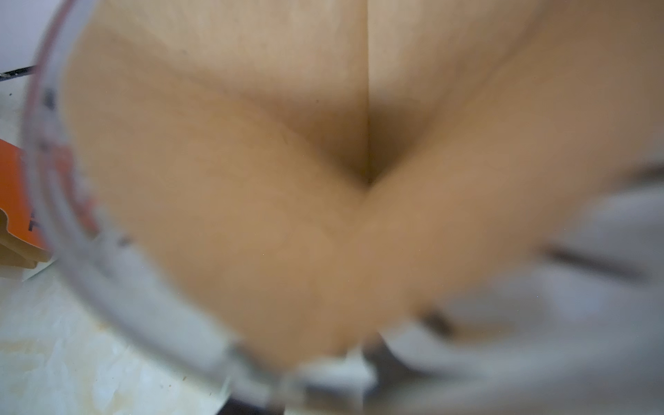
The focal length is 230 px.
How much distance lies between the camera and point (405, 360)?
6.6cm

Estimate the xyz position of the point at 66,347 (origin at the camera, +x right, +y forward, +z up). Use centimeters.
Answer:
(-22.2, 20.3, -12.4)

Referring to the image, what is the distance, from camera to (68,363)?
0.648ft

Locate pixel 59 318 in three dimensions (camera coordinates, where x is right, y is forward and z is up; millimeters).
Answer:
(-242, 214, -106)

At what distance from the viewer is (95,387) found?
7.32 inches

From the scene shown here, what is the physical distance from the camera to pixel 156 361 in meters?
0.182

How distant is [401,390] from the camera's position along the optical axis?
0.206 ft

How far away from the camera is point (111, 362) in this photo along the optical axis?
190 mm

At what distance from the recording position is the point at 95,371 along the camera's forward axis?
0.190m

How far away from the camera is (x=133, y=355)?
0.618 ft

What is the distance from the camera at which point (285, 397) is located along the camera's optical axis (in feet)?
0.226

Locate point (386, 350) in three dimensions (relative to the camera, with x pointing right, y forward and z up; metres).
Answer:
(0.020, 0.073, -0.045)
